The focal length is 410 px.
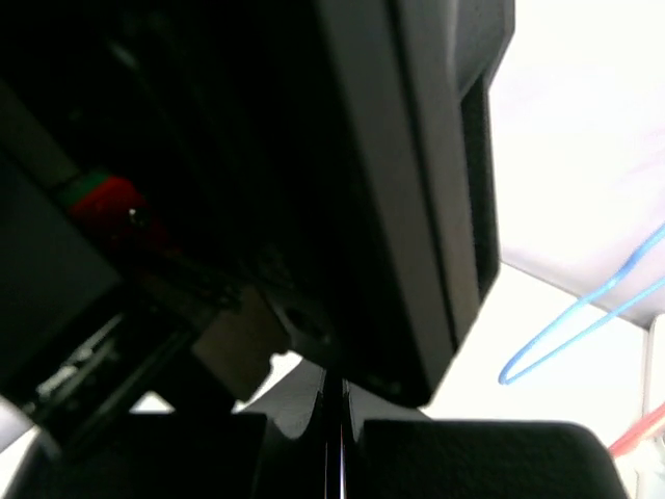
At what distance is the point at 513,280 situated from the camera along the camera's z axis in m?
0.566

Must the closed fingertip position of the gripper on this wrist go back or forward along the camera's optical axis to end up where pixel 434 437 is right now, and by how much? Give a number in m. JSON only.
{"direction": "back", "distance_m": 0.118}

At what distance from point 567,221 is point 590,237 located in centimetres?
3.6

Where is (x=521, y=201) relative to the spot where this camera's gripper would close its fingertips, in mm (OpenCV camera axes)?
(267, -91, 436)

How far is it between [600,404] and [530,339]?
100 mm

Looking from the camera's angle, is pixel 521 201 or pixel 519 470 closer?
pixel 519 470

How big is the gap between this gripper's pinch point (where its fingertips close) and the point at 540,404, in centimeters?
11.8

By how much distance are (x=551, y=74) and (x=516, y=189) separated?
171 mm

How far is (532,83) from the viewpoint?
1.527ft

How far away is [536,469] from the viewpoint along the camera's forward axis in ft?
0.100

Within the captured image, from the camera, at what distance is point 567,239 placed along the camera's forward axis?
0.580 metres

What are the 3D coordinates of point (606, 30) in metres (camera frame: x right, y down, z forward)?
(0.261, -0.215, 0.390)

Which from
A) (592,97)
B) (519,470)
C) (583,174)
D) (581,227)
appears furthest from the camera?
(581,227)

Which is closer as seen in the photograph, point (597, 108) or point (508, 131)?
point (597, 108)

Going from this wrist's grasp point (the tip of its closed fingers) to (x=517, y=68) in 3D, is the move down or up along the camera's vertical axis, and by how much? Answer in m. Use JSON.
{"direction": "up", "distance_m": 0.229}

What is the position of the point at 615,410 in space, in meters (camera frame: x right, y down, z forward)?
(0.312, 0.177, 0.450)

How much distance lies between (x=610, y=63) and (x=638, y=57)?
0.023 m

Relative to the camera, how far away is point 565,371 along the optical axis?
482 millimetres

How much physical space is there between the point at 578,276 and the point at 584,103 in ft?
0.789

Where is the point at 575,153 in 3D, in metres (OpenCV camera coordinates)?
(0.290, -0.120, 0.490)

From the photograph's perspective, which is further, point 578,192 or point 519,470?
point 578,192

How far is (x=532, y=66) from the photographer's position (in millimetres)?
452

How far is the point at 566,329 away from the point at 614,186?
0.608 ft

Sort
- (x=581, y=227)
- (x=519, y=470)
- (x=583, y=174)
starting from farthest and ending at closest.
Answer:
1. (x=581, y=227)
2. (x=583, y=174)
3. (x=519, y=470)

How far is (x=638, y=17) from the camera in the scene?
0.369 m

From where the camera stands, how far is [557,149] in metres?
0.500

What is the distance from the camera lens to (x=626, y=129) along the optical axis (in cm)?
43.7
